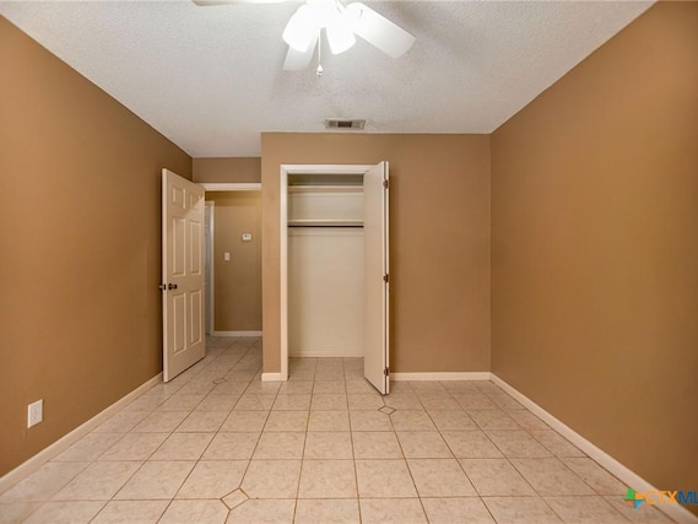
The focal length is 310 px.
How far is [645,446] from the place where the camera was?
162 cm

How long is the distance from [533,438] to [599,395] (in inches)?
20.2

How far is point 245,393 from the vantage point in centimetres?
271

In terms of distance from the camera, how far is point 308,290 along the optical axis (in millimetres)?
3772

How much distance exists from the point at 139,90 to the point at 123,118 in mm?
381

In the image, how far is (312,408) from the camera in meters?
2.47

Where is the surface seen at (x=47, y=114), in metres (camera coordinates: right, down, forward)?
(-1.82, -0.88, 1.76)

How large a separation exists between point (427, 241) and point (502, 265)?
704 mm

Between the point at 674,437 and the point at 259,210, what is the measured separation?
188 inches

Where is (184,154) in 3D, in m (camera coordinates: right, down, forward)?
(-1.91, -1.25, 3.47)

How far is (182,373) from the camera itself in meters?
3.15

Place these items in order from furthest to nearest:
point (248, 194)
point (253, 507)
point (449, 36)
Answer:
point (248, 194), point (449, 36), point (253, 507)

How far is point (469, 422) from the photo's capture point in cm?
230

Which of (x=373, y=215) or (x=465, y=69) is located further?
(x=373, y=215)

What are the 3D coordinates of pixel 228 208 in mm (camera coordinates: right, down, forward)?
(-1952, -866, 4859)

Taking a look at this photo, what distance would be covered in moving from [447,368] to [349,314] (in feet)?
4.12

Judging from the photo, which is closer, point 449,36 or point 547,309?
point 449,36

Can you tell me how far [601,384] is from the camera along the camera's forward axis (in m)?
1.87

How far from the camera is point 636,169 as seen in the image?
1668 mm

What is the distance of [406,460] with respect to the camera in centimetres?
184

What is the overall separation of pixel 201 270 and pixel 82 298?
159 centimetres

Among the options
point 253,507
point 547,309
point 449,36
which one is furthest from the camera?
point 547,309

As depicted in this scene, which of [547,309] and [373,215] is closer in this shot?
[547,309]
